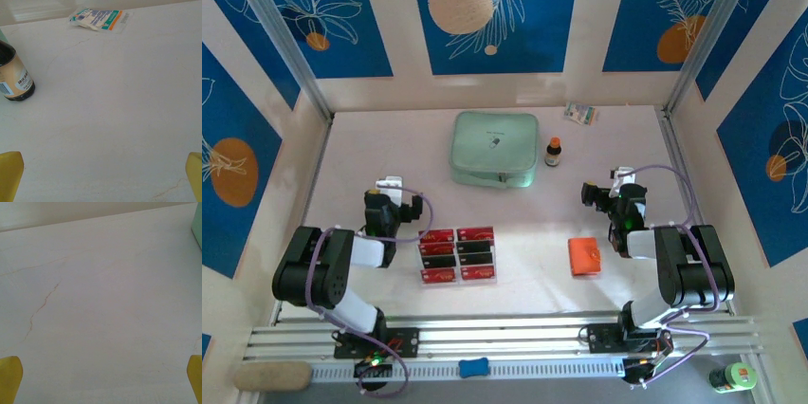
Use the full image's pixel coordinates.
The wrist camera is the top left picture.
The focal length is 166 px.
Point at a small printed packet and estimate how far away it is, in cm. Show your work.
Position in the image: (98, 17)
Opposite edges: (69, 18), (125, 21)
Size in the image = sqrt((125 - 69)**2 + (21 - 18)**2) = 56 px
Actual size ~ 12.1 cm
Depth = focal length * actual size / size in the image = 166 * 12.1 / 56 = 35.9 cm
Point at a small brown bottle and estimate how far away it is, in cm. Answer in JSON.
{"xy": [1, 63], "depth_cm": 18.6}
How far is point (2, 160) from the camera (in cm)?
7.9
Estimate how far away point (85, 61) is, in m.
0.27
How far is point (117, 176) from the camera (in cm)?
15.3
